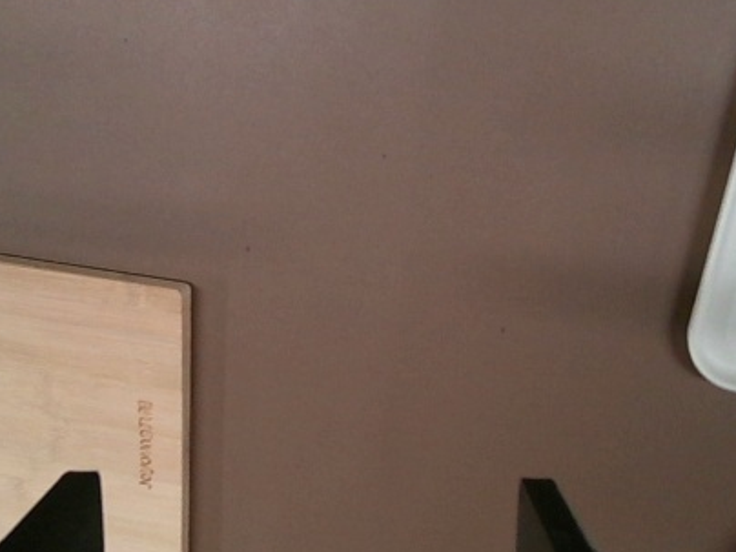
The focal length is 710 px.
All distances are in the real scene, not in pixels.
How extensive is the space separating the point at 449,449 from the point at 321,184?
19.2cm

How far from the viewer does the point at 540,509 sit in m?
0.136

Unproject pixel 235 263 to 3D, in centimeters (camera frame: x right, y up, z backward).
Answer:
(-8.5, 0.8, -45.2)

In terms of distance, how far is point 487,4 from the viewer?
15.02 inches

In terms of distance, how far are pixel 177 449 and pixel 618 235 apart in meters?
0.320

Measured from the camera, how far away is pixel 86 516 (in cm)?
14.5

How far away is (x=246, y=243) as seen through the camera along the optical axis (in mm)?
447

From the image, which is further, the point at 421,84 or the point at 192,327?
the point at 192,327

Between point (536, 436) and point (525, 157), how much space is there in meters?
0.179

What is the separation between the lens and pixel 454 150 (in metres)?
0.409

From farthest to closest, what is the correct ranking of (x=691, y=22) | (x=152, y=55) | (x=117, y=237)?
(x=117, y=237) → (x=152, y=55) → (x=691, y=22)

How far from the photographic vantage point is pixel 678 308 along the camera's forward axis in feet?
1.367

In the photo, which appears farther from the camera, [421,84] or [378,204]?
[378,204]

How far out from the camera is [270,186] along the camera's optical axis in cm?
43.3

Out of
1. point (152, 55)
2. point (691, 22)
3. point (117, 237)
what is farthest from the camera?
point (117, 237)

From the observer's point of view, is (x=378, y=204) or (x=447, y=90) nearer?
(x=447, y=90)

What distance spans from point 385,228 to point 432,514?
0.202m

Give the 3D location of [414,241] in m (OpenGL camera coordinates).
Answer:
(0.028, 0.021, -0.429)

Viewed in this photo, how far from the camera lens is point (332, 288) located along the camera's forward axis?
447mm

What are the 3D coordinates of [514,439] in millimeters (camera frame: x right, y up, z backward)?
(94, -105, -459)

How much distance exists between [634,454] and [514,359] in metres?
0.098

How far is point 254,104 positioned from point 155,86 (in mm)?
63

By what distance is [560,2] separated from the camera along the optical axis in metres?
0.376
